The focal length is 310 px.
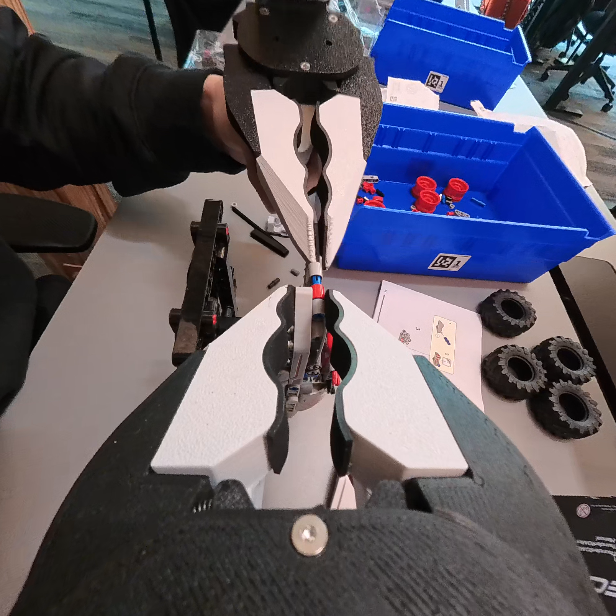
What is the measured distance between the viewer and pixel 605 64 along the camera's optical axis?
339.8 centimetres

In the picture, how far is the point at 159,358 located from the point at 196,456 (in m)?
0.253

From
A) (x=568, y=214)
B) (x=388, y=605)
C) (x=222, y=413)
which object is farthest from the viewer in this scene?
(x=568, y=214)

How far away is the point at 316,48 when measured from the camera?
18.2 cm

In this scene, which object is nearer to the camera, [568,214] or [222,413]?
[222,413]

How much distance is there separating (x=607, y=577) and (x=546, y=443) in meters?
0.127

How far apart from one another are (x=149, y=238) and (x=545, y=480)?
478 mm

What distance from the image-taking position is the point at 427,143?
0.450 meters

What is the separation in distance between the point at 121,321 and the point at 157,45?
6.518ft

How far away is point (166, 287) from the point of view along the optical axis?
0.333 meters

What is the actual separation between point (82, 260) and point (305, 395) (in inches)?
38.35

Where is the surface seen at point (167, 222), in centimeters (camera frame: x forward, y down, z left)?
(38.3, -10.4, 17.2)

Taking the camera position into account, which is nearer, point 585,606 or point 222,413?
point 585,606

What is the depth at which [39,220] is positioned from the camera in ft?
1.302

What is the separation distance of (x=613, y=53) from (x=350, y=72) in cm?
379.5

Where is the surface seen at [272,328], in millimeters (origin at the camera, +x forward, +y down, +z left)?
(104, 7, 12)

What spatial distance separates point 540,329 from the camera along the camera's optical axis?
0.377 meters

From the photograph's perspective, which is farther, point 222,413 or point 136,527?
point 222,413

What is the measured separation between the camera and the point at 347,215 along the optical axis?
0.170 m

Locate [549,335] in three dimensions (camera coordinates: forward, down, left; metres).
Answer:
(0.373, 0.033, -0.293)

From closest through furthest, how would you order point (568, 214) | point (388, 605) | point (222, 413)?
point (388, 605), point (222, 413), point (568, 214)

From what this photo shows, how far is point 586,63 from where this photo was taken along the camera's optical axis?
238.0 centimetres

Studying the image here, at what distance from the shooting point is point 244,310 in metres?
0.330
